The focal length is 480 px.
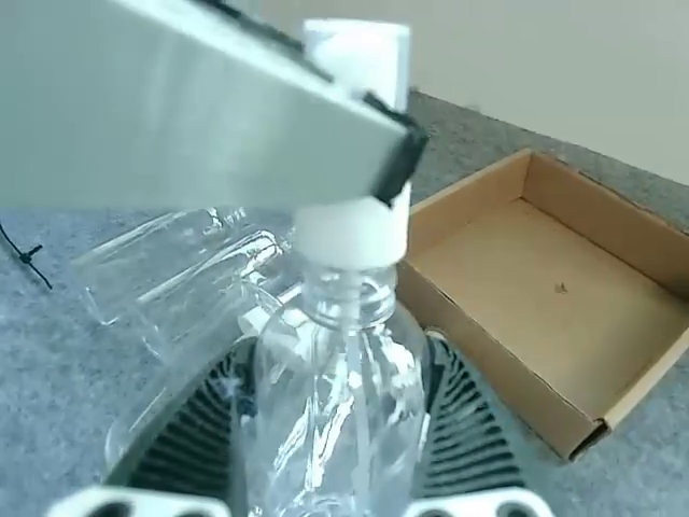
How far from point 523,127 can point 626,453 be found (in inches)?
12.07

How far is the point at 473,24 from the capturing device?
42.9cm

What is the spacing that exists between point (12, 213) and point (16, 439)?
17.4cm

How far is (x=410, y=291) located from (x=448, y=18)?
0.953 ft

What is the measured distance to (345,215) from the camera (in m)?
0.085

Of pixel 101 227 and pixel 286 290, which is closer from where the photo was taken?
pixel 286 290

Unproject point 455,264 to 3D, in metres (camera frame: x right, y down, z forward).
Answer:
(0.066, 0.004, 0.319)

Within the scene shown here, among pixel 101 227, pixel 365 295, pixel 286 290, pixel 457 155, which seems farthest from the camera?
pixel 457 155

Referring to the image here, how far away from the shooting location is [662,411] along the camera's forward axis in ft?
0.834

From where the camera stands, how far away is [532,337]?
0.925 feet

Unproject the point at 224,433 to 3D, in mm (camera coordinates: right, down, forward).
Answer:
(-25, 33, 92)

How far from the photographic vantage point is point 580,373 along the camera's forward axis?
0.876 ft

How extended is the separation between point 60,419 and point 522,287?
0.868 feet

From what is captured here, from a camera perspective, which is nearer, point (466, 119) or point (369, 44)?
point (369, 44)

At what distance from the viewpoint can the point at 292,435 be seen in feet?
0.367

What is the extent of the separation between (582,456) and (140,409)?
0.216 meters

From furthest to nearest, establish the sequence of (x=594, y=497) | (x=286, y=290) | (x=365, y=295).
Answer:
(x=286, y=290), (x=594, y=497), (x=365, y=295)

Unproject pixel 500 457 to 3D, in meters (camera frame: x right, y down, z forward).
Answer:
(0.025, 0.034, 0.084)

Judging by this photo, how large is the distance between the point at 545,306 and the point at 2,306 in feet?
1.041

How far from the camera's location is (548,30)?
399mm

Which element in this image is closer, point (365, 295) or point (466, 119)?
point (365, 295)

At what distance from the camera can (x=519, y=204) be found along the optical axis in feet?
1.203

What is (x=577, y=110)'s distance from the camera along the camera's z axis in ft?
1.377
